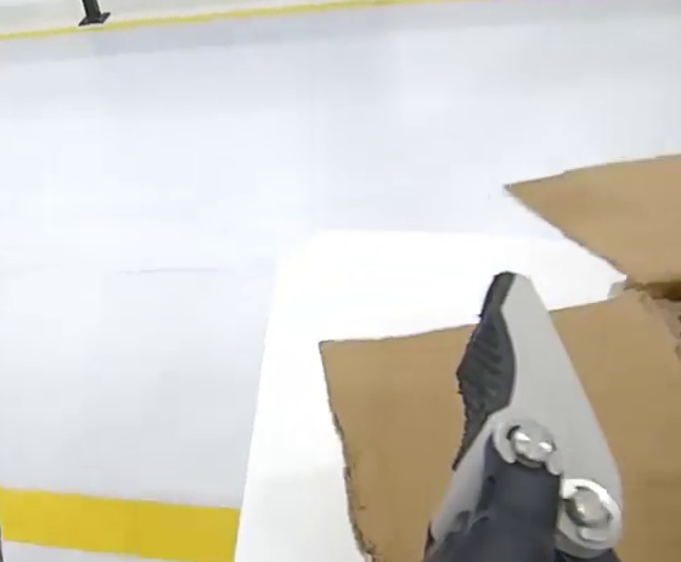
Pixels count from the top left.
How far is the point at (373,149) from where the picture was taken? Use feet.
Answer:
6.0 ft
Estimate, in the real 3D scene, the distance from the point at (224,147) to the point at (206,91). Use feet.
Answer:
1.3 ft
Let me know the depth of the point at (206,91). Use feet.
Answer:
6.9 ft
For the log: distance between the point at (273,541) and the point at (119,470)? Use feet.
Answer:
2.8 ft
Of the point at (674,114) and the point at (119,470), is the latter farther from the camera?
Answer:
no
